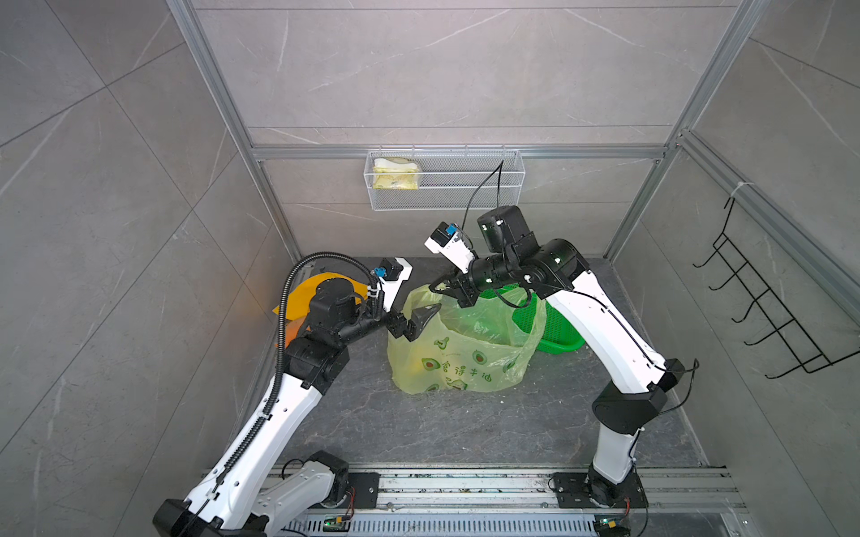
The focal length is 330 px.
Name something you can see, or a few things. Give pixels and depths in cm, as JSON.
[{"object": "yellow packet in basket", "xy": [384, 177], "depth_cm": 88.0}]
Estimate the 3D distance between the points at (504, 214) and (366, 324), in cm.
28.9
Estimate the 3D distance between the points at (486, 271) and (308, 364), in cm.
31.5
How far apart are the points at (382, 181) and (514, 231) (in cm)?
50.8
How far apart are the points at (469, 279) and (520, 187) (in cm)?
45.0
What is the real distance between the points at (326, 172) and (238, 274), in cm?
39.0
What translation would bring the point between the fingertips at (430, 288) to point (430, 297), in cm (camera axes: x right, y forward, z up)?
0.0, 0.7, -1.8
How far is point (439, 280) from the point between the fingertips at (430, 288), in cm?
4.1
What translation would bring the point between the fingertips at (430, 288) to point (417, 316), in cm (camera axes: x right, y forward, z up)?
-2.1, -9.0, -4.6
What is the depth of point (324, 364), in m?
0.477
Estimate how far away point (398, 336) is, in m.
0.598
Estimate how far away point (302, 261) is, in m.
0.473
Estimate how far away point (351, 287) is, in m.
0.501
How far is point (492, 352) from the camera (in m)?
0.744
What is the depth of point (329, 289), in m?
0.498
